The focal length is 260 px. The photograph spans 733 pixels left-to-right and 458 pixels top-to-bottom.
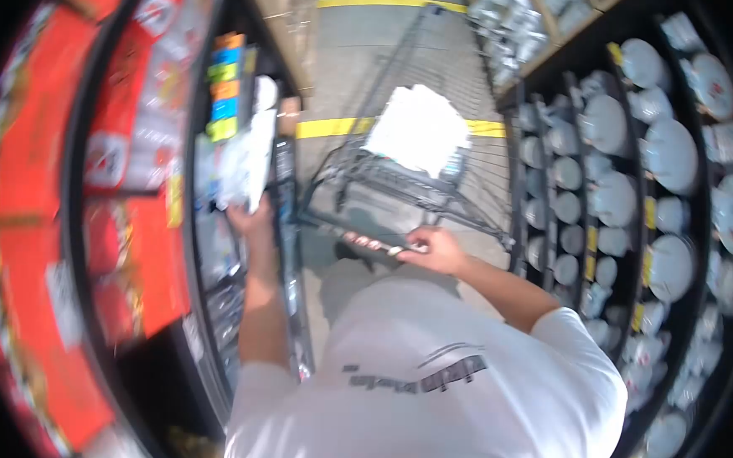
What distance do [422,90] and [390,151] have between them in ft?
0.992

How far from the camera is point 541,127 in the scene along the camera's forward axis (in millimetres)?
1007

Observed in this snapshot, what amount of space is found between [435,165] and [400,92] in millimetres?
324

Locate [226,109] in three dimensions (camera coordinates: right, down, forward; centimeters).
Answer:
(-39.1, -33.4, 58.5)

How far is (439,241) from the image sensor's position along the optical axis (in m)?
0.467

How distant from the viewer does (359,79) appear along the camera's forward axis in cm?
134.8

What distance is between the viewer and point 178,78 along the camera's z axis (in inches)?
13.55

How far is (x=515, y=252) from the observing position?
1370 millimetres

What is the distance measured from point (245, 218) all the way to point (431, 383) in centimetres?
42.7

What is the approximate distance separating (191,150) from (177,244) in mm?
189

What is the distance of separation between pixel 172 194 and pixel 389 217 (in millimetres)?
1079

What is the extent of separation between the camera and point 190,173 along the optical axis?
411mm

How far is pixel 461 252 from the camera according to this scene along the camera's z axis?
457 millimetres

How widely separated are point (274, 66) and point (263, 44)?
133mm

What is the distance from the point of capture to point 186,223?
406mm

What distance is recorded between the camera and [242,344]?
1.225 ft

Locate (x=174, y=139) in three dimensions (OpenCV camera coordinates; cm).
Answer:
(-36.3, -16.9, 36.4)

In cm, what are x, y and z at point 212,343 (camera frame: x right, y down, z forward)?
(-32.8, 24.4, 43.5)
